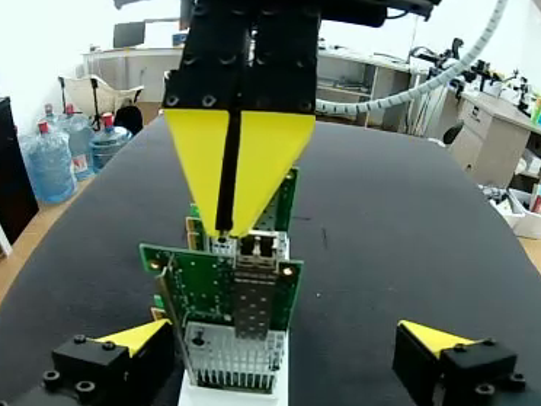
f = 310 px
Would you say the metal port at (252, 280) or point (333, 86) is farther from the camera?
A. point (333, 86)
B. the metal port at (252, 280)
A
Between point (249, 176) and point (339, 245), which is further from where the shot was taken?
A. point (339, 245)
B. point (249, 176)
A
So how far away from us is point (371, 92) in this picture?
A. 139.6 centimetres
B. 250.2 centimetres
B
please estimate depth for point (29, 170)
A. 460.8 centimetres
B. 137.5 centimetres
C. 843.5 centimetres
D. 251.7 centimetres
B
